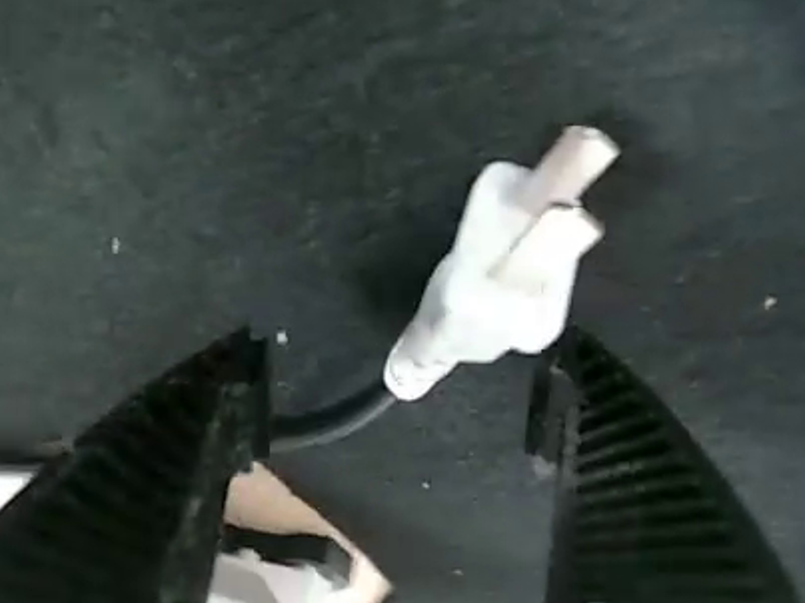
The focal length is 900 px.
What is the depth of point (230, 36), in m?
0.108
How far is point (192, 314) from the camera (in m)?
0.150
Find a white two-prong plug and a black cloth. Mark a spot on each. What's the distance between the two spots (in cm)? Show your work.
White two-prong plug: pixel (498, 294), depth ≈ 11.7 cm
Black cloth: pixel (106, 68), depth ≈ 11.4 cm
Offset in the image plane ≈ 5.7 cm
Depth offset = 11.7 - 11.4 = 0.3 cm
Total distance = √(offset in the image plane² + depth offset²) = √(5.7² + 0.3²) = 5.7 cm
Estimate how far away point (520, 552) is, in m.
0.194
